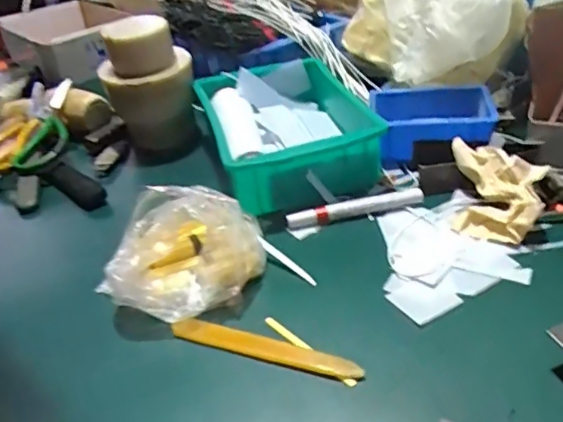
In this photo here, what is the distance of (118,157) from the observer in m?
0.683

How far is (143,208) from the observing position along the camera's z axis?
1.679ft

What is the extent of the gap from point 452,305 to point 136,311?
275 millimetres

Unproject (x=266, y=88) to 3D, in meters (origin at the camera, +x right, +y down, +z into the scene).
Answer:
(-0.019, -0.162, 0.721)

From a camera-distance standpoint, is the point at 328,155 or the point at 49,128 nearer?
the point at 328,155

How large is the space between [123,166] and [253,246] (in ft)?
0.852

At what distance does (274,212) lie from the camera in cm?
58.5

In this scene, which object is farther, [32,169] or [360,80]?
[360,80]

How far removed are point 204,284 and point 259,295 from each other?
0.180ft

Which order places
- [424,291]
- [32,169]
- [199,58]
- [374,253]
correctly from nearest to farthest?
[424,291]
[374,253]
[32,169]
[199,58]

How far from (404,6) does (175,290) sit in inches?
18.89

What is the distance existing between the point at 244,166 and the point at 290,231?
8.3 cm

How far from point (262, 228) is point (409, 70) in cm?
28.1

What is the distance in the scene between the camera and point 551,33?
0.535 m

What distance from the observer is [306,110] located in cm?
71.2

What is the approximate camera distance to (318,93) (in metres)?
0.726

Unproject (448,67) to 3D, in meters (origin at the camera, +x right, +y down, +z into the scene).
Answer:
(0.196, -0.168, 0.630)

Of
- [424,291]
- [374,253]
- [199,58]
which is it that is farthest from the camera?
[199,58]

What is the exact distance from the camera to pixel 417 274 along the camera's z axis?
488 mm

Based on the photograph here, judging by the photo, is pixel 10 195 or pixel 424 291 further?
pixel 10 195

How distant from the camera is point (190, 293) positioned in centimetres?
46.5

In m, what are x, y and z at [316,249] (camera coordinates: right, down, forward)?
(0.035, 0.039, 0.541)

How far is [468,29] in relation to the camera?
61.5 cm
